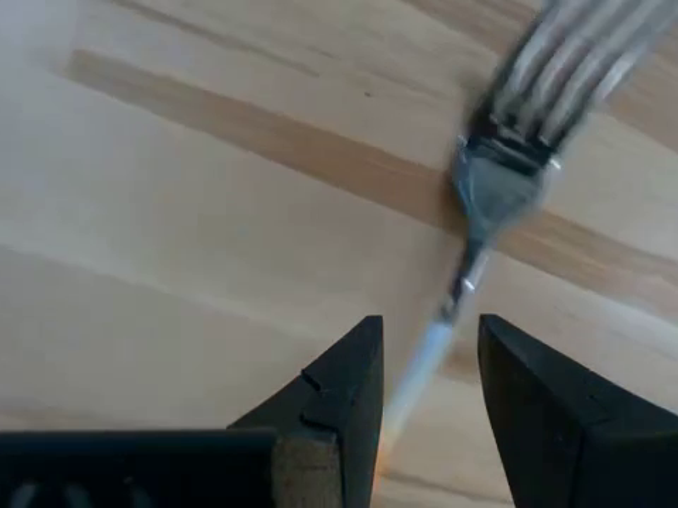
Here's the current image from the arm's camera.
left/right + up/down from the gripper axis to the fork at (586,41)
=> right: 0.036 m / up: 0.065 m
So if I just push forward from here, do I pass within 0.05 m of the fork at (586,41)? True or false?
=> false
